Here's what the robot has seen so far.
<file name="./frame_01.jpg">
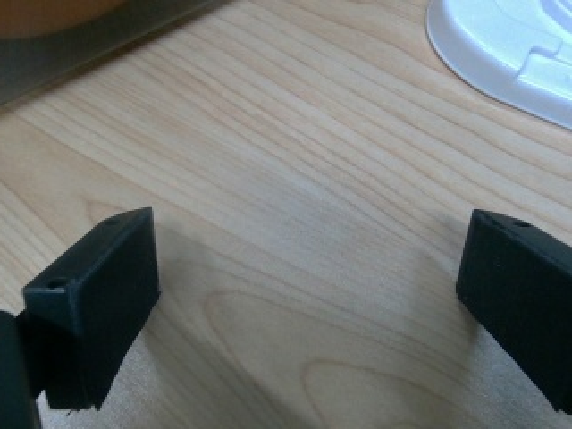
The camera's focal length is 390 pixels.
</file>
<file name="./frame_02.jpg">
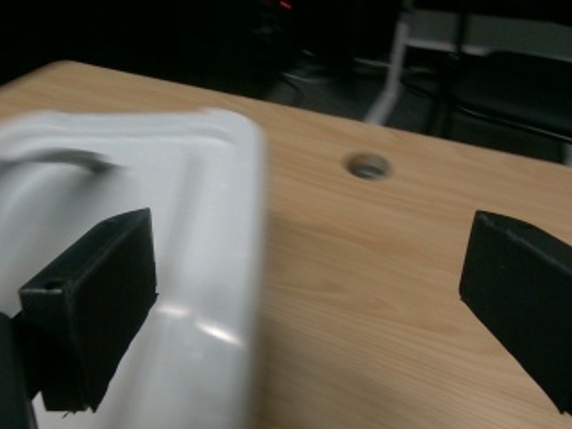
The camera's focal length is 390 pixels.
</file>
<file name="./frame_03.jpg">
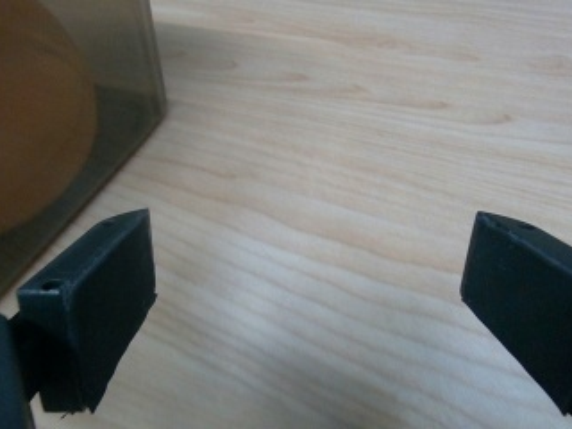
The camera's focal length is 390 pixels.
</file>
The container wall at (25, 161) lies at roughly 14.7 cm from the camera.
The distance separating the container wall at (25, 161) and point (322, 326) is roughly 13.0 cm.
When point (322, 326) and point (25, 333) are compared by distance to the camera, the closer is point (25, 333).
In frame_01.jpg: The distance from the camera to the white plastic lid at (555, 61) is 13.0 cm.
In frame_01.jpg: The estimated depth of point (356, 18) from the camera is 15.4 cm.
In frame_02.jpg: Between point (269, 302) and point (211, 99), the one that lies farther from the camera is point (211, 99).
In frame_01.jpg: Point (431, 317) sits 9.9 cm from the camera.
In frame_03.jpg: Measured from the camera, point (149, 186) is 18.8 cm away.
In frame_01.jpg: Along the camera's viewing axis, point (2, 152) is 11.9 cm out.
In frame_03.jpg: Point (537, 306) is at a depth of 7.5 cm.
